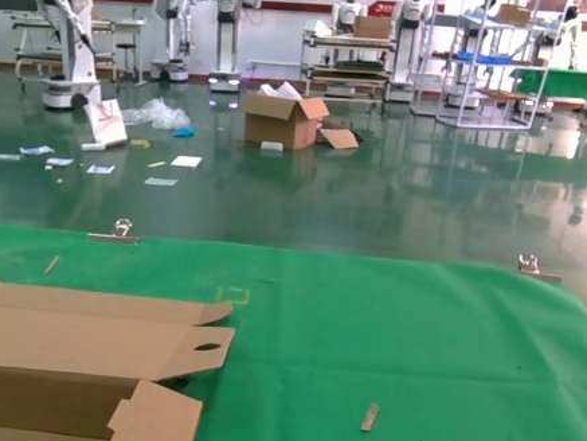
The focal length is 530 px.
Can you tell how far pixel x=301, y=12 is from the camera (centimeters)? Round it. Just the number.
588

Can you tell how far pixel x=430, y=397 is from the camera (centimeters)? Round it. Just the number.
49

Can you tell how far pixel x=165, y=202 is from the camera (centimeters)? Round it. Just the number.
303

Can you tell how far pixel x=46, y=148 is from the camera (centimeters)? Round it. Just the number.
374

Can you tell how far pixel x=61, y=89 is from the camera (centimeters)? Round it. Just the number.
502

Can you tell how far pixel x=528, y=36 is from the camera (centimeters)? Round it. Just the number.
500

